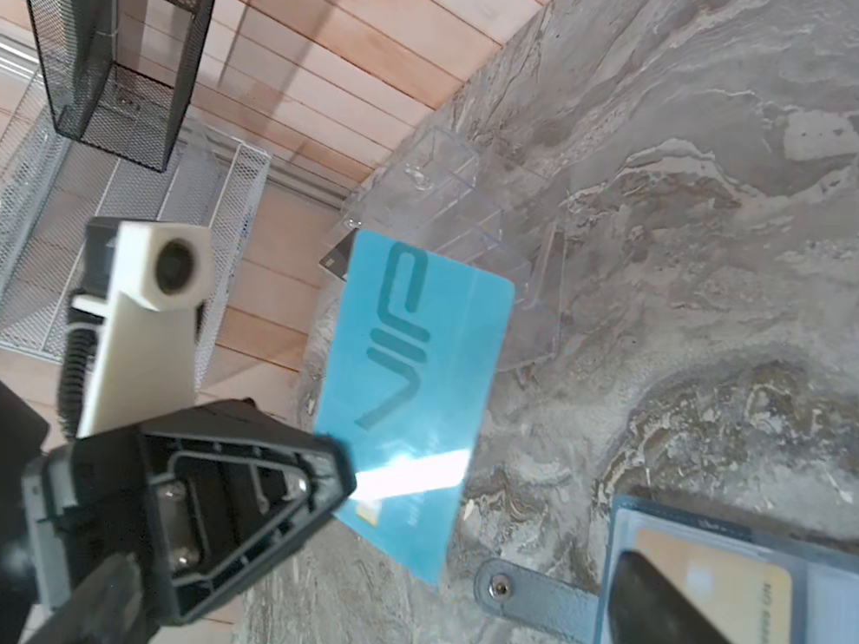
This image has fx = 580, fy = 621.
Which direction word would guide someone correctly about where the gold credit card at [736, 587] is relative to the teal credit card at [423, 309], left or right? Right.
With col = 1 - int(2 * x / width), which index would the gold credit card at [736, 587] get, column 0 or column 1? Column 0.
